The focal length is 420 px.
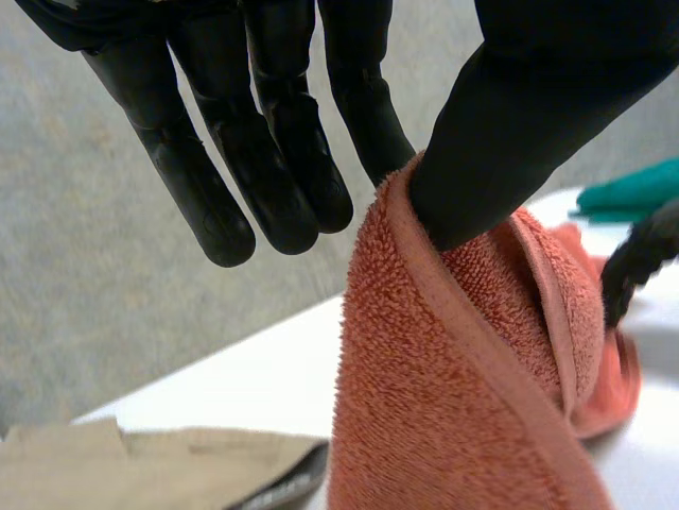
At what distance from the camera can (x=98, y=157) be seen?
0.652 m

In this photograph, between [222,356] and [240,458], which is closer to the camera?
[240,458]

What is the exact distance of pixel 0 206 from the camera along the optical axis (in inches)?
24.23

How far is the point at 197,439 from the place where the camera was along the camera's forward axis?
443 mm

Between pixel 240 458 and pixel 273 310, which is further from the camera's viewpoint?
pixel 273 310

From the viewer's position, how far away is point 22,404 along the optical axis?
0.657m

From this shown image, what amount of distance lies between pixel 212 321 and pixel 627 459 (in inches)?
24.86

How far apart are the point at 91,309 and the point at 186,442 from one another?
35.7 cm

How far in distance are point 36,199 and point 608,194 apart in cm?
90.9

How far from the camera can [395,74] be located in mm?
818

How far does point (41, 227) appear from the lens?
0.637 metres

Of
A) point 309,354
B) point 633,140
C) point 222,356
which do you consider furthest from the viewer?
point 633,140

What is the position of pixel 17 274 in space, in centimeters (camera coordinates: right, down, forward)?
(-49.6, 2.5, 63.3)

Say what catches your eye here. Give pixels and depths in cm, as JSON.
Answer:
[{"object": "beige garment", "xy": [128, 468], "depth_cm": 37.3}, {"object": "green cloth", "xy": [637, 198], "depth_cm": 63.2}]

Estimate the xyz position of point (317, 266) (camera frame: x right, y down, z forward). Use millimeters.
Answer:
(-44, 15, 808)

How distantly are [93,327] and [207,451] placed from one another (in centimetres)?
38.2

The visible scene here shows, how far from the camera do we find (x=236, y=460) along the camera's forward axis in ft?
1.256

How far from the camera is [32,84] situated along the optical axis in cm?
61.0
